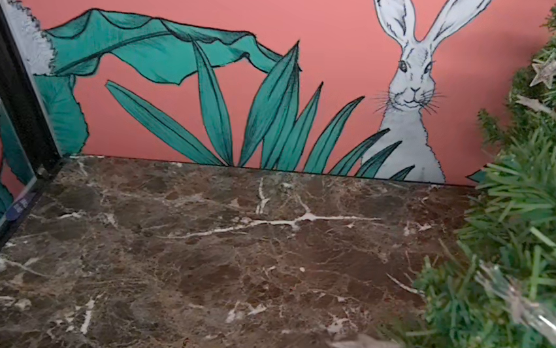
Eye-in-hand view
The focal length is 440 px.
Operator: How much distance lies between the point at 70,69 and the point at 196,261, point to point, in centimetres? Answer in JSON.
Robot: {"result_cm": 30.4}
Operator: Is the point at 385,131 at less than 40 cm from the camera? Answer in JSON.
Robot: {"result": false}
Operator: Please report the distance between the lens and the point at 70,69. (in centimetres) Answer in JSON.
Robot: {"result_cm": 65.0}
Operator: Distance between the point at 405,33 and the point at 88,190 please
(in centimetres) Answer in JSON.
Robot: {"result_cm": 46.8}
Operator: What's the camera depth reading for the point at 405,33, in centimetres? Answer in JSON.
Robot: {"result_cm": 55.4}
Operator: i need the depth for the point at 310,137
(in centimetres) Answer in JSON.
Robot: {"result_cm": 66.6}
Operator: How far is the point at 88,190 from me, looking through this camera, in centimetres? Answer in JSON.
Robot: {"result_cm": 65.2}
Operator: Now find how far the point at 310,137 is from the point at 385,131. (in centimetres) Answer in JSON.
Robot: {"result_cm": 11.2}
